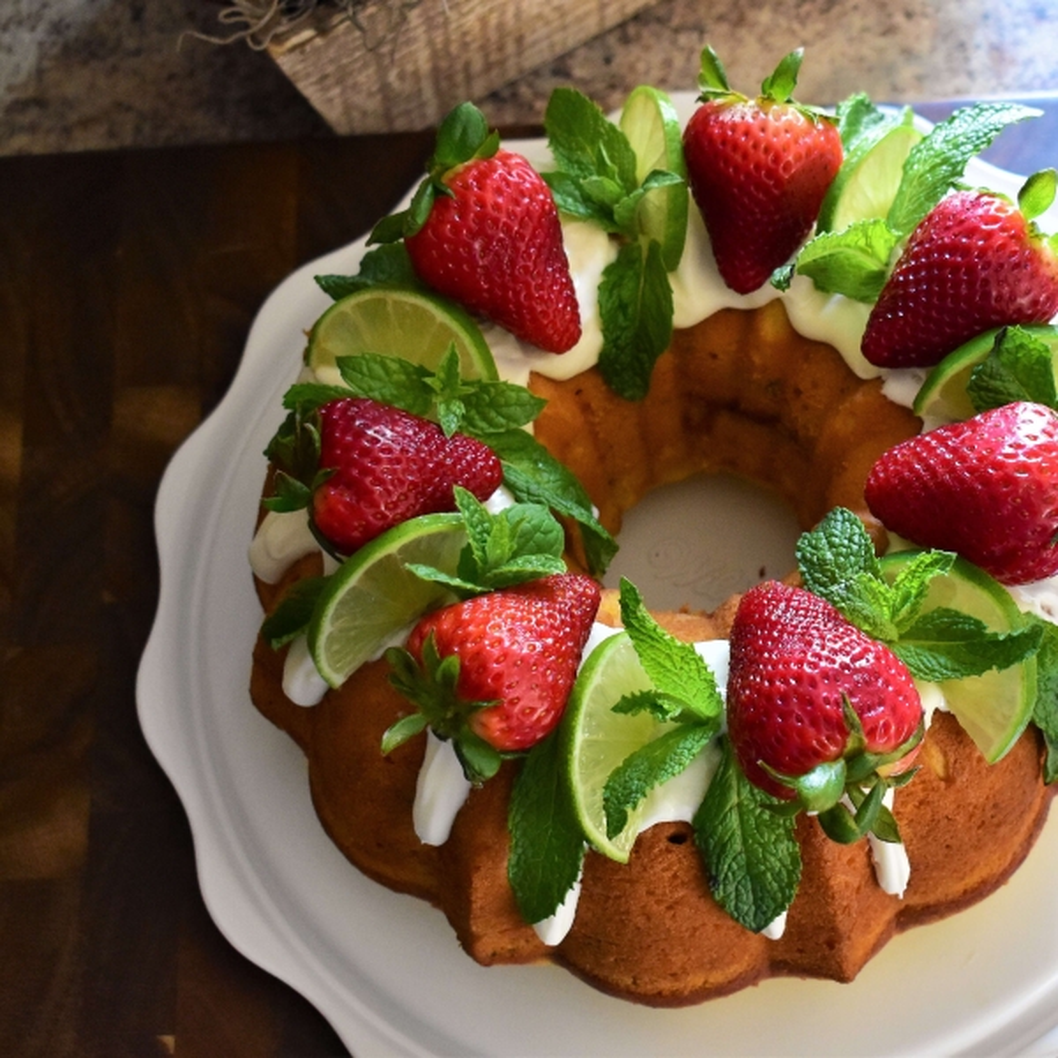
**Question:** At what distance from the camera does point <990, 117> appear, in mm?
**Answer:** That's 536 millimeters.

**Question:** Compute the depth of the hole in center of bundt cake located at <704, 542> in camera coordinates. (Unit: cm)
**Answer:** 61.9 centimeters, roughly.

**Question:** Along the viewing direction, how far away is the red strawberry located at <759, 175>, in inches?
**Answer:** I'd estimate 20.8 inches.

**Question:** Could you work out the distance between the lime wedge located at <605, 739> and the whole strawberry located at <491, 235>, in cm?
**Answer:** About 13.3 centimeters apart.

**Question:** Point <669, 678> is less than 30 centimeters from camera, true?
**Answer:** No.

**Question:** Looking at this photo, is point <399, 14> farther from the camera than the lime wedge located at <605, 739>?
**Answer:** Yes.

